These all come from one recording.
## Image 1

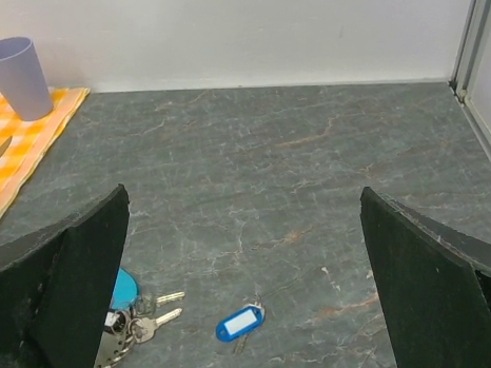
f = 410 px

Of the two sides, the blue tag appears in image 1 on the left.
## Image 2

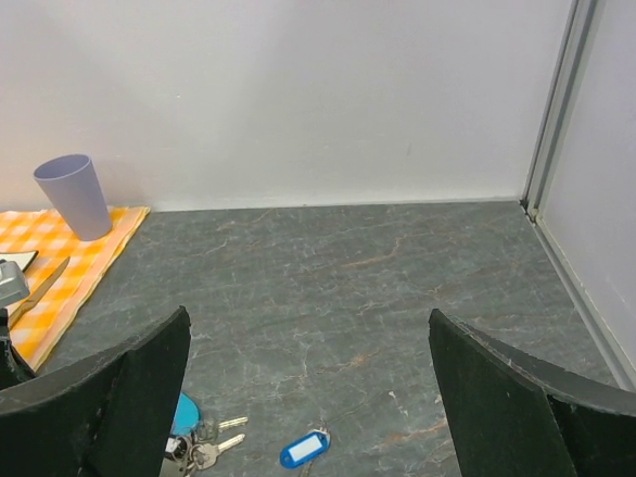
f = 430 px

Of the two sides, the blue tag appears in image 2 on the left.
